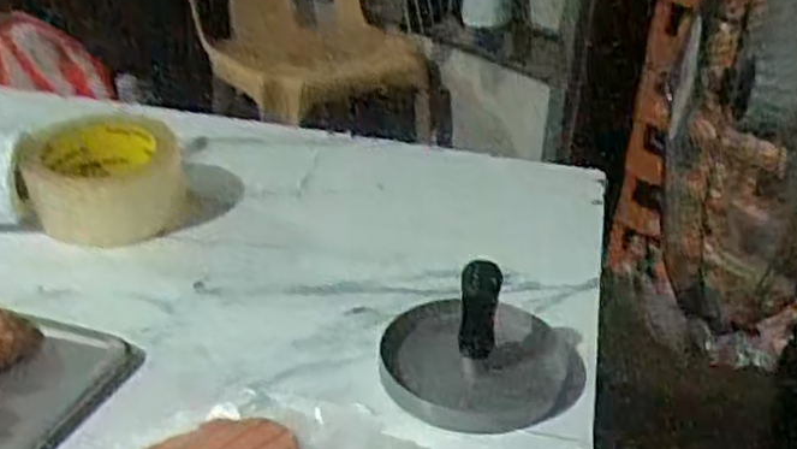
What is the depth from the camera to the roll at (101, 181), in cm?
62.9
